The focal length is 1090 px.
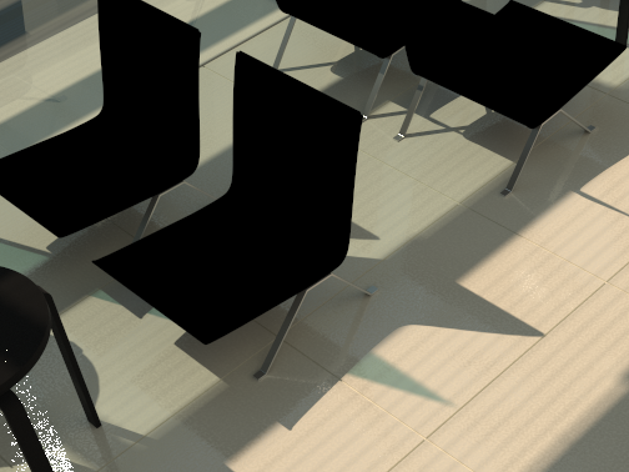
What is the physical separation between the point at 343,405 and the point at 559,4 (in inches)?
124

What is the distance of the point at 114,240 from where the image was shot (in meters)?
5.08

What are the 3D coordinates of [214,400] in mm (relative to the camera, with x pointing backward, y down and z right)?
(-4261, 646, -396)

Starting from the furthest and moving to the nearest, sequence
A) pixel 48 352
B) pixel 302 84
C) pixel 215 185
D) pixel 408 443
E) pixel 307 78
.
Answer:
pixel 307 78 → pixel 215 185 → pixel 48 352 → pixel 302 84 → pixel 408 443

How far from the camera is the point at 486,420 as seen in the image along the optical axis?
13.3 ft

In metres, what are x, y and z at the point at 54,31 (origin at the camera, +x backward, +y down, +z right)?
(-5.42, -0.94, -1.22)

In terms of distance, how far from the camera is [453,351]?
433 cm

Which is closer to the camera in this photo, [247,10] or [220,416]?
[220,416]

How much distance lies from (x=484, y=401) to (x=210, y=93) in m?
2.57

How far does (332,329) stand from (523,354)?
79 centimetres

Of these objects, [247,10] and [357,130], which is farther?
[247,10]

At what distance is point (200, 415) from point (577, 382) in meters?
1.47

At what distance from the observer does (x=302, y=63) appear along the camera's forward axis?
6.08m

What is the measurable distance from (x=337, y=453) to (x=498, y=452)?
1.96 ft

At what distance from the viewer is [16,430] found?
11.3ft

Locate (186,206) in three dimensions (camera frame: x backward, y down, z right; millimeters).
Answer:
(-5219, -127, -596)

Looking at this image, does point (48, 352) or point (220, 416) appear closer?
point (220, 416)

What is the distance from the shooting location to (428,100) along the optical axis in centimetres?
570

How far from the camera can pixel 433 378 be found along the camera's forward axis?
13.9 feet

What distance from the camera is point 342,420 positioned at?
4.11 metres

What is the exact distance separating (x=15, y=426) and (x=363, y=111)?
279 cm

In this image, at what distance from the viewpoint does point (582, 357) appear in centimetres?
424

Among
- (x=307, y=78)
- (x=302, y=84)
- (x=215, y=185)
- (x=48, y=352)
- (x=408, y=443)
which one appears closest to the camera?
(x=408, y=443)
